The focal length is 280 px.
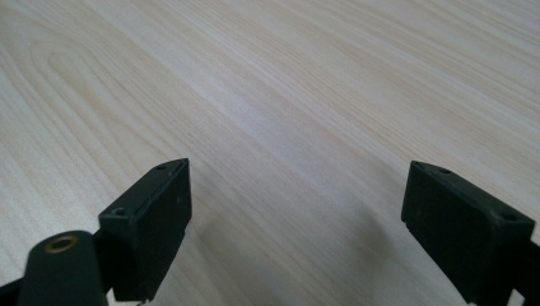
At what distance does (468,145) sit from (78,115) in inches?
7.33

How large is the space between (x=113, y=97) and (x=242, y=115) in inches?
2.52

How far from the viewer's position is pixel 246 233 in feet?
0.36

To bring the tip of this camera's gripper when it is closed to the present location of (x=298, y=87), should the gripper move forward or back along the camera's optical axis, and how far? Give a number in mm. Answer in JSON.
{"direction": "forward", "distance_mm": 30}

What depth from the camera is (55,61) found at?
0.470ft

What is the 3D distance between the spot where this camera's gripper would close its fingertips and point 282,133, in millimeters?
24

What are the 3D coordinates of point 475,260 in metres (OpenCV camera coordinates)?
(0.048, 0.025, 0.064)

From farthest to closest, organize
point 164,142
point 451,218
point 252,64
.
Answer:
1. point 252,64
2. point 164,142
3. point 451,218

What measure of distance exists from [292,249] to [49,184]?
0.10 metres

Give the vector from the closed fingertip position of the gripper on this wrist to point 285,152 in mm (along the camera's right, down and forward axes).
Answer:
(-1, -7, 14)

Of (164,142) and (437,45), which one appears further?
(437,45)

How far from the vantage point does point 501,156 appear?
0.427ft

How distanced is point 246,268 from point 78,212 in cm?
7.1

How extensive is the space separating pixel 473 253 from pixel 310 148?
74 mm

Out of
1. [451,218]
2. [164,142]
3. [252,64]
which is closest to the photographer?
[451,218]

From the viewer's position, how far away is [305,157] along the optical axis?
0.412 feet

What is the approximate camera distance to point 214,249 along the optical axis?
0.11 meters

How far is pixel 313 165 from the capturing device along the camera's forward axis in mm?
124

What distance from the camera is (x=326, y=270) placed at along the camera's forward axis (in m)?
0.10

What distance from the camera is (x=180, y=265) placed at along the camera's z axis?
10.4 cm

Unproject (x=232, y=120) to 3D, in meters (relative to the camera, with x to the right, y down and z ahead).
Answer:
(-0.018, -0.015, 0.132)

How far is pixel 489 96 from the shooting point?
146 mm

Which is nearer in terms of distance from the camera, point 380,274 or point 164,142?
point 380,274

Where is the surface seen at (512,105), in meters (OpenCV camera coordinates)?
(0.128, -0.025, 0.144)

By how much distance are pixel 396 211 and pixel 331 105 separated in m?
0.06

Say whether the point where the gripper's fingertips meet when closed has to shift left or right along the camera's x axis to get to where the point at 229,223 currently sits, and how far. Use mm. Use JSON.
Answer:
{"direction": "left", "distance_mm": 25}

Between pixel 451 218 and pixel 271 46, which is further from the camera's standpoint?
pixel 271 46
